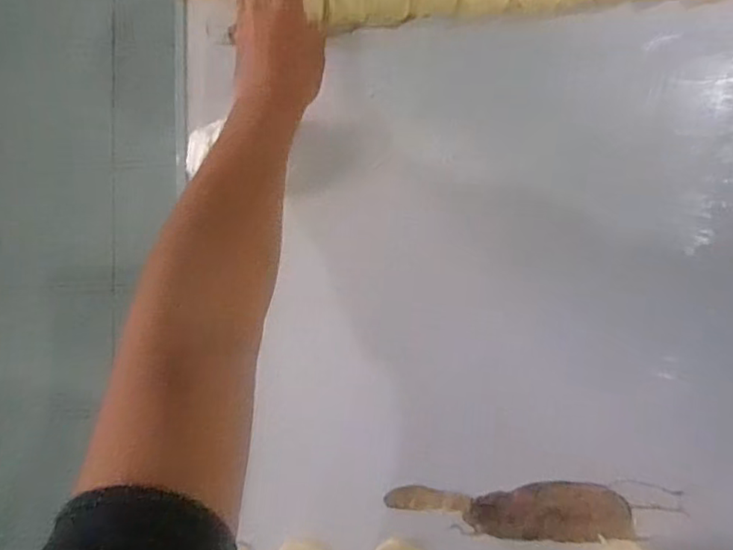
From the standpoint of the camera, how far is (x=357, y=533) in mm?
507

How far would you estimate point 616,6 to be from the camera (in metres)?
0.534

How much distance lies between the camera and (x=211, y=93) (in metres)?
0.582

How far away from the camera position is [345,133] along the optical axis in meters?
0.547

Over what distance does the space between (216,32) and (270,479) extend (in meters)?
0.442

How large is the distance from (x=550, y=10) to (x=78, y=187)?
135.0 cm

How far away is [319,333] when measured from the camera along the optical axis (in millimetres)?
527

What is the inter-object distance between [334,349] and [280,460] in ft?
0.369

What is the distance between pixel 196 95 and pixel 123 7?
1.194 metres

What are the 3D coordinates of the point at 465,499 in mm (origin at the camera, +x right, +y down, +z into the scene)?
(85, 199, 513)

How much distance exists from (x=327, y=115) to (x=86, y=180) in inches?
48.14

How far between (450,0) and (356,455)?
16.50 inches

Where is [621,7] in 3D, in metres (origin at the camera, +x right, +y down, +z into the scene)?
(0.225, -0.238, 0.535)

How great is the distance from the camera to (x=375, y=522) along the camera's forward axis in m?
0.506

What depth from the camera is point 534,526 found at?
50.1 cm

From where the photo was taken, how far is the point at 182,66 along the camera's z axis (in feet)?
1.890

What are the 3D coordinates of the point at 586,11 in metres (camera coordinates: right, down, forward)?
(0.194, -0.235, 0.534)

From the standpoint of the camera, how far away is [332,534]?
1.671 ft
